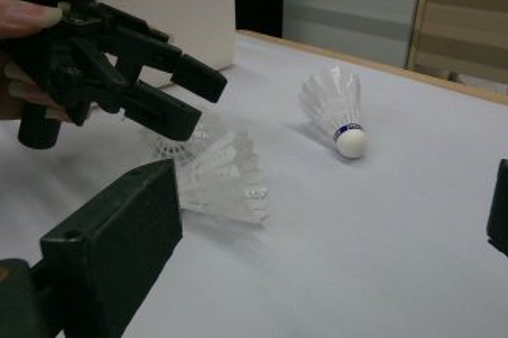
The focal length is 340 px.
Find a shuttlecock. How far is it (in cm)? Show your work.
Position in the image: (329, 95)
Endpoints: (309, 117), (358, 111)
Span in the image = sqrt((358 - 309)^2 + (117 - 111)^2) = 49 px
True span: about 4.5 cm
Depth = focal length * true span / span in the image = 340 * 4.5 / 49 = 31.2 cm
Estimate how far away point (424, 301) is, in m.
0.174
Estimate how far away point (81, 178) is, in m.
0.257
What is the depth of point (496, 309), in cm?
17.1
